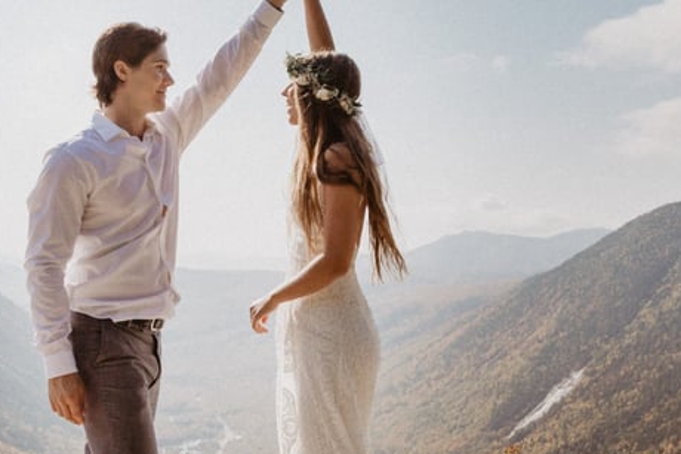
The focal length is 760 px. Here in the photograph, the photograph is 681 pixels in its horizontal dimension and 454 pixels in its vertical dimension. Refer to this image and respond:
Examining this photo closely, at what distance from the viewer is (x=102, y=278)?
301 centimetres

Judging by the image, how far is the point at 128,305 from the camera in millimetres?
3017

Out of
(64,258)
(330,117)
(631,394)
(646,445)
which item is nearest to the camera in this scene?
(64,258)

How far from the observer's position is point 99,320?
2990 millimetres

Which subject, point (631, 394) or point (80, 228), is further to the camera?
point (631, 394)

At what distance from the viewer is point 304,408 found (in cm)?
349

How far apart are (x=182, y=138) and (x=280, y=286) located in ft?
3.02

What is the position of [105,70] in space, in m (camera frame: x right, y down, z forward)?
(-1.04, -0.69, 3.22)

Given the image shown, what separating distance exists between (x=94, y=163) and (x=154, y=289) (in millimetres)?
582

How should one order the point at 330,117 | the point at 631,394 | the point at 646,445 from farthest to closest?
the point at 631,394
the point at 646,445
the point at 330,117

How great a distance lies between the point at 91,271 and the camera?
3024mm

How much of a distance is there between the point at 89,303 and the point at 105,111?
2.84 ft

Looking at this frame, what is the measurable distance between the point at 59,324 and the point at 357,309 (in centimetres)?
134

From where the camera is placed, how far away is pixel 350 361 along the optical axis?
350 cm

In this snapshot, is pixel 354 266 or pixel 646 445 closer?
pixel 354 266

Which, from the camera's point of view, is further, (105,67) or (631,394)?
(631,394)

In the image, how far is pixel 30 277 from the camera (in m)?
2.79

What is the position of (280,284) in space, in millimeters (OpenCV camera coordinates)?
(-280, 252, 3369)

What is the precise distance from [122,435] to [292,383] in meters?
0.89

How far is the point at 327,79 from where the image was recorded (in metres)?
3.48

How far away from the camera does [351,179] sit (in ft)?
10.8

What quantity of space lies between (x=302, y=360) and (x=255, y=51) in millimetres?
1617

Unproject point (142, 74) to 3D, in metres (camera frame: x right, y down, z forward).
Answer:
(-0.86, -0.66, 3.20)
